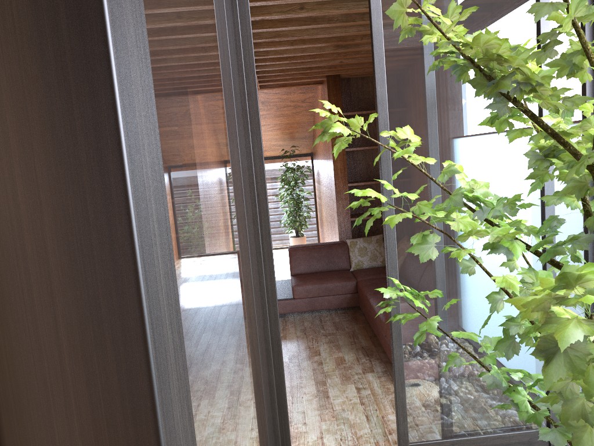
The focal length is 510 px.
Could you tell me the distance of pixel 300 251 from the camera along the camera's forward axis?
5.31m

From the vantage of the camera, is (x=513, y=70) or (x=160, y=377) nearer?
(x=160, y=377)

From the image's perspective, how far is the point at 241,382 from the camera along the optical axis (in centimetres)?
115

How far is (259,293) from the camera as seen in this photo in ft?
7.23

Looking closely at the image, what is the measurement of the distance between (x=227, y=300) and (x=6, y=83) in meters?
0.88

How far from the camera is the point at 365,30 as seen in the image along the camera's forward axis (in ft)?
11.6

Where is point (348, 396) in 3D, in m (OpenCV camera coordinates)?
(0.27, 1.05, 3.17)

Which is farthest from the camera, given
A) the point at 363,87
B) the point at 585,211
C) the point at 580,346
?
the point at 363,87

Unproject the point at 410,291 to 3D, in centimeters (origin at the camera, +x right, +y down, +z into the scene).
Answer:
(32, 20, 155)

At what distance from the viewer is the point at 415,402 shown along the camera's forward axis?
2.39 meters

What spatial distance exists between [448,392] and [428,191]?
3.09 feet

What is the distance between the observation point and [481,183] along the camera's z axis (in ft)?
5.05

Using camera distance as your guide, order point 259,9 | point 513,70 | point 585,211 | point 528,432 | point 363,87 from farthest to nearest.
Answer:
1. point 363,87
2. point 259,9
3. point 528,432
4. point 585,211
5. point 513,70

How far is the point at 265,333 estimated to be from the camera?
224 centimetres

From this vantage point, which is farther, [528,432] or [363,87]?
[363,87]

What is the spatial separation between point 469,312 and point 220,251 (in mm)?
1679

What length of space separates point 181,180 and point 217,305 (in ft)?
0.99

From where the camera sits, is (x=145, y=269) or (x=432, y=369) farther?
(x=432, y=369)

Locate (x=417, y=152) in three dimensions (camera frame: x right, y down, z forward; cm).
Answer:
(49, -32, 225)

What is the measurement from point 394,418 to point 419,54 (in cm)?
192

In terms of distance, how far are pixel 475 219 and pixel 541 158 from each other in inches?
11.9

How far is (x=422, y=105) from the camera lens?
7.31 feet

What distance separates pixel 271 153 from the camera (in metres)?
8.38
